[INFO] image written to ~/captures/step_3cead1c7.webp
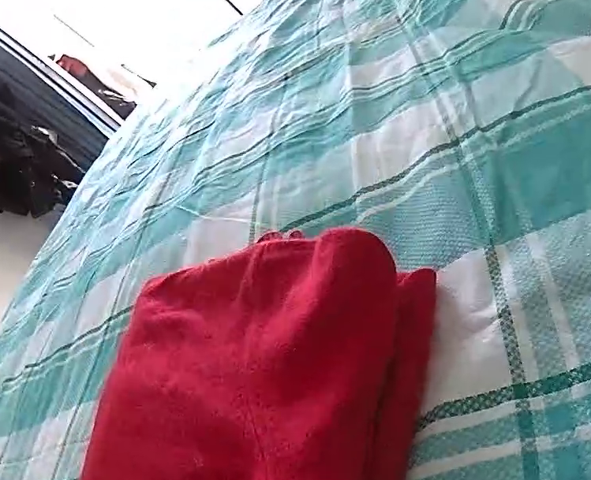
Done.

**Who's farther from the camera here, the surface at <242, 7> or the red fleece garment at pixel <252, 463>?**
The surface at <242, 7>

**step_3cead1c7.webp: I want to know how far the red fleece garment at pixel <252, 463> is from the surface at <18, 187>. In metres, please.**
Approximately 2.60 m

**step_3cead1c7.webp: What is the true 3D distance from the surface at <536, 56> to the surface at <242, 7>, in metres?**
Approximately 2.45 m

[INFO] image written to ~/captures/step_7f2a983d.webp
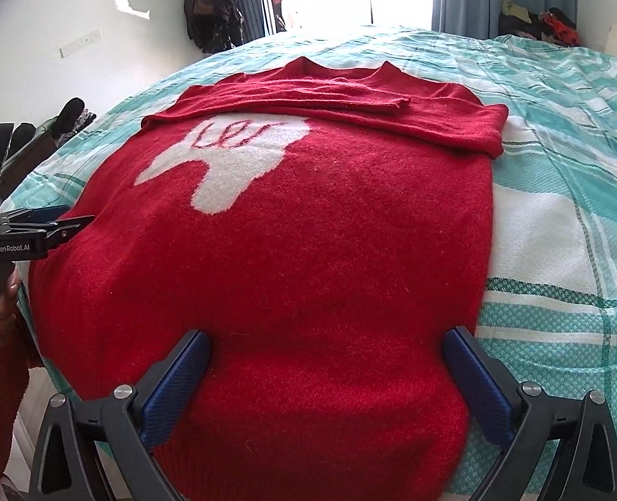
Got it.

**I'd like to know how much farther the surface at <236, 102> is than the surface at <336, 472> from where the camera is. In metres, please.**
Approximately 0.17 m

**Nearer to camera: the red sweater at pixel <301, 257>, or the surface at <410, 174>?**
The red sweater at pixel <301, 257>

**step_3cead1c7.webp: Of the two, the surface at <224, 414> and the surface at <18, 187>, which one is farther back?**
The surface at <18, 187>

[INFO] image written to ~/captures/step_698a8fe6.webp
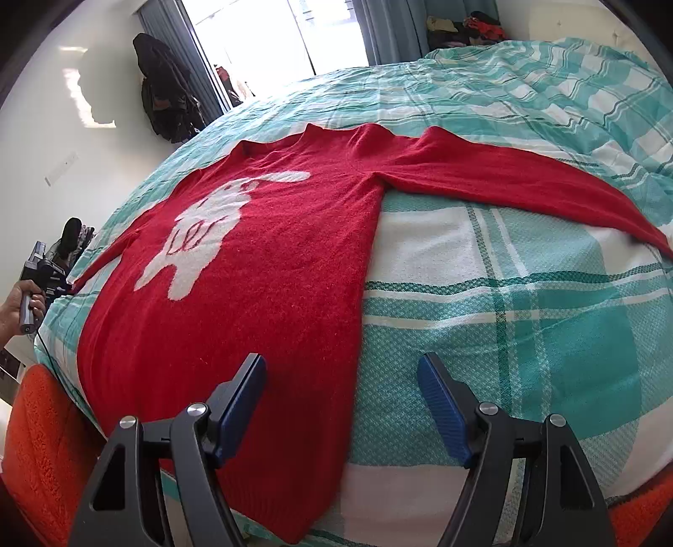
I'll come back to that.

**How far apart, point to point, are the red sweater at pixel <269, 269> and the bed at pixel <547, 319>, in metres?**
Approximately 0.17 m

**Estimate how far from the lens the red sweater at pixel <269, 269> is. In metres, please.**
Approximately 0.17 m

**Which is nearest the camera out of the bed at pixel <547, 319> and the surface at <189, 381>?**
The bed at pixel <547, 319>

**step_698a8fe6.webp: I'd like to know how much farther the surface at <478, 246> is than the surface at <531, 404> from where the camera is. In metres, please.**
Approximately 0.06 m

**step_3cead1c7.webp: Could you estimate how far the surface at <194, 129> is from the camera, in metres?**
Approximately 0.71 m

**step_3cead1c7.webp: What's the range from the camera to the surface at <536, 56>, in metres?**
Approximately 0.30 m

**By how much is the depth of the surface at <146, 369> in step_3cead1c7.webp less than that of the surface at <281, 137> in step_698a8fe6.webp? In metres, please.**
0.15 m

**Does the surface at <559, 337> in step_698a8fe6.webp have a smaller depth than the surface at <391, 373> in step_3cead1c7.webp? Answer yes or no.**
Yes

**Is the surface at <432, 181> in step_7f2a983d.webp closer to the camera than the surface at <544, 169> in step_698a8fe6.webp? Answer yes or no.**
Yes

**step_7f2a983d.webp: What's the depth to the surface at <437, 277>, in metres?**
Approximately 0.10 m

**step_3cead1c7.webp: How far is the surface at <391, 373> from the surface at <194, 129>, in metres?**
Approximately 0.60 m

